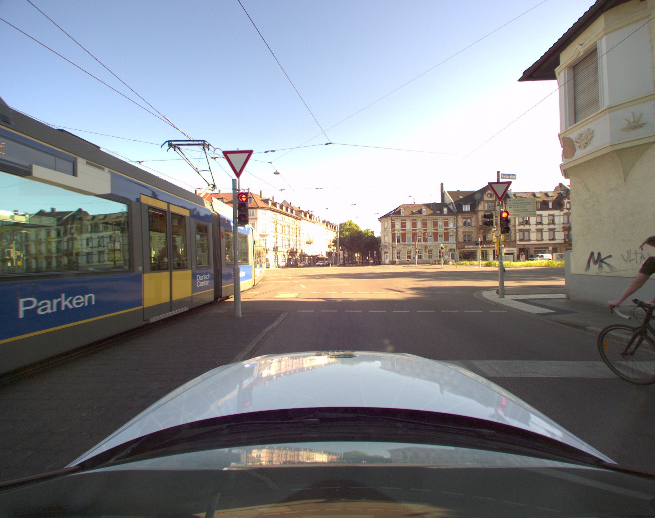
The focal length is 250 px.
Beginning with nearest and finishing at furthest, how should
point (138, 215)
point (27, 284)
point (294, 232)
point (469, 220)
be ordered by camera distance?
point (27, 284), point (138, 215), point (469, 220), point (294, 232)

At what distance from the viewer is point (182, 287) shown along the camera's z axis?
572cm

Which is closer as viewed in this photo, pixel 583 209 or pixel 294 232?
pixel 583 209

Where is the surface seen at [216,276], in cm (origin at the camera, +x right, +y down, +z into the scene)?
(-352, 57, 749)

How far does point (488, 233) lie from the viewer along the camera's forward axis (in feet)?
185

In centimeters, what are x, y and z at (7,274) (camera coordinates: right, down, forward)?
(-357, 18, 269)

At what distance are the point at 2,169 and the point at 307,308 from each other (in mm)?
6132

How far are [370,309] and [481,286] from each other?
7.95 m

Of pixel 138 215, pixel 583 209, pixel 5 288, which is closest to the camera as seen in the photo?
pixel 5 288

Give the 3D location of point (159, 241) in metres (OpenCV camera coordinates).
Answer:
(-3.54, -0.31, 5.02)

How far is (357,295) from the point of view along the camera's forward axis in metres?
9.94

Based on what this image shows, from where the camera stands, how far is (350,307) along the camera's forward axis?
7.59 metres

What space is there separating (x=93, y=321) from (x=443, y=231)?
202 feet

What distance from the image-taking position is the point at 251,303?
8006 millimetres

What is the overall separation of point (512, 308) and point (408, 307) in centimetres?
296

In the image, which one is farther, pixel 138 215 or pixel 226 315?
pixel 226 315

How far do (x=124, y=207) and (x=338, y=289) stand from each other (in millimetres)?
8751

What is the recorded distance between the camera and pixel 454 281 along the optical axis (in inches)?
586

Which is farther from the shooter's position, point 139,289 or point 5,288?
point 139,289

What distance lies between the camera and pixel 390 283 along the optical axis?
13862mm

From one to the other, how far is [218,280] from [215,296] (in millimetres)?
507

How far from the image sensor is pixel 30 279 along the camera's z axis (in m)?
2.85

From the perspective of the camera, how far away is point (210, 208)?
24.8 ft
